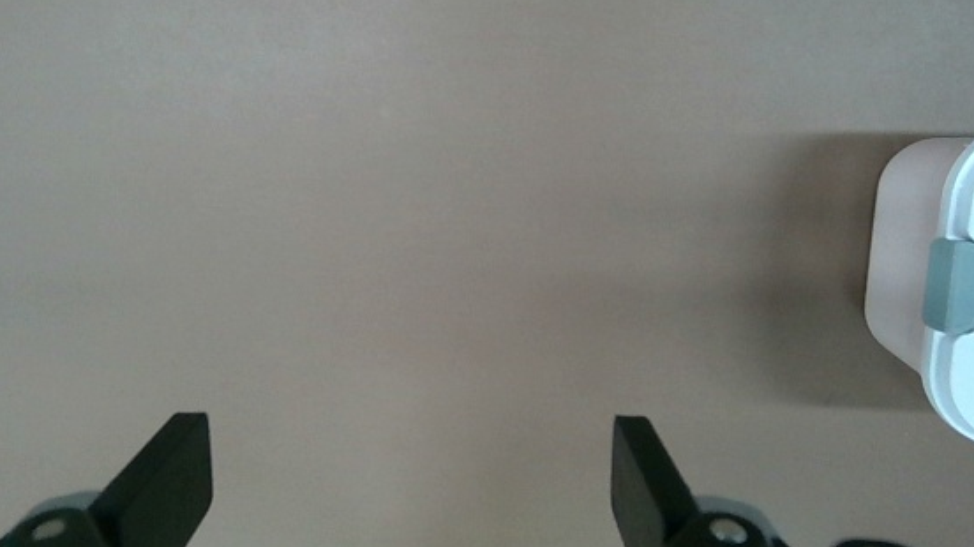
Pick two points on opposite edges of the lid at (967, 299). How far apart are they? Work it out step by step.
Real size ≈ 20.6 cm
Opposite edges: (967, 147), (967, 434)
Size in pixels = 434 - 147 = 287 px
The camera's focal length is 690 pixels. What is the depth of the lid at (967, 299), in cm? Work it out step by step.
Depth = focal length · real size / size in pixels = 690 · 20.6 / 287 = 49.5 cm
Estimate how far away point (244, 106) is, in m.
0.64
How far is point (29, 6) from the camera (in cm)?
63.3
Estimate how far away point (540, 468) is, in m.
0.67
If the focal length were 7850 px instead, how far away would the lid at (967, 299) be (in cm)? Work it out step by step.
Depth = focal length · real size / size in pixels = 7850 · 20.6 / 287 = 563.4 cm
